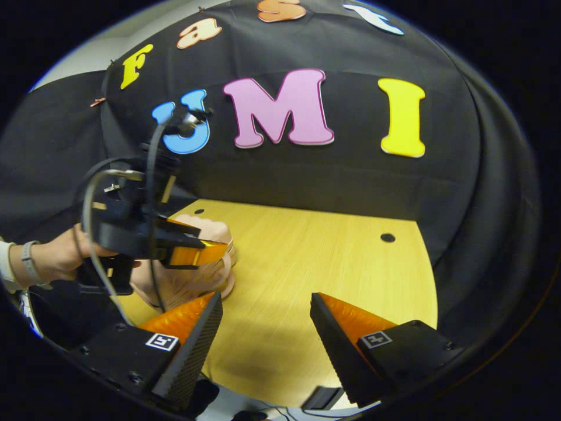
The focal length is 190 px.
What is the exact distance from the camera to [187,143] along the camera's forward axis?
708 millimetres

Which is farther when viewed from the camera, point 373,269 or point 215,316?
point 373,269

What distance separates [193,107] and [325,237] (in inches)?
30.14

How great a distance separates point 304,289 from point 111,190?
3.196 ft

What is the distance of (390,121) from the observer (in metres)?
0.45

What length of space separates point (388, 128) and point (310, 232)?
484 mm

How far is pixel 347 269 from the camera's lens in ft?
1.53

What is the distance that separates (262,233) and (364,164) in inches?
17.94

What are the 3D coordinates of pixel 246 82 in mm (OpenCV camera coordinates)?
(-101, -514, 501)

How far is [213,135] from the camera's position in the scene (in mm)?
666

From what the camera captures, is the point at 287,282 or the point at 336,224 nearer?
the point at 287,282

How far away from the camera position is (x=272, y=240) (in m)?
0.62

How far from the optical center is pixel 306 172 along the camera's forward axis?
26.12 inches

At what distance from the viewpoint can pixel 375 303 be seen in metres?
0.35

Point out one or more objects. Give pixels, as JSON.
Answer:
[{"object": "suitcase", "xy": [195, 281]}]

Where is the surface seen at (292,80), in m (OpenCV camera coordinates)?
(0.054, -0.475, 0.467)

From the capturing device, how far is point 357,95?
442 millimetres

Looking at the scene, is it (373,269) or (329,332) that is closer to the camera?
(329,332)
